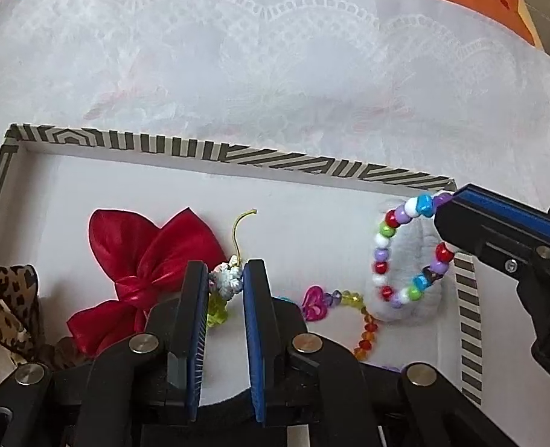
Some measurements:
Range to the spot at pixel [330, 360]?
0.08 metres
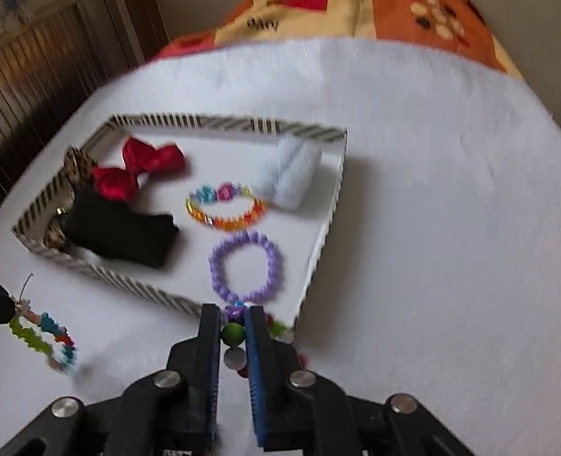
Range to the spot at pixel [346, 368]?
0.22 metres
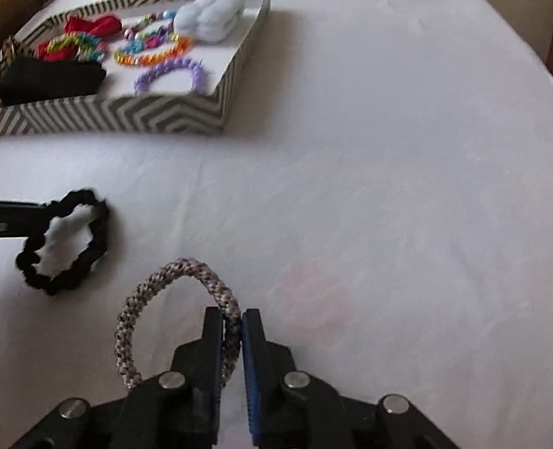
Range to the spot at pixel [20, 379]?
0.12 metres
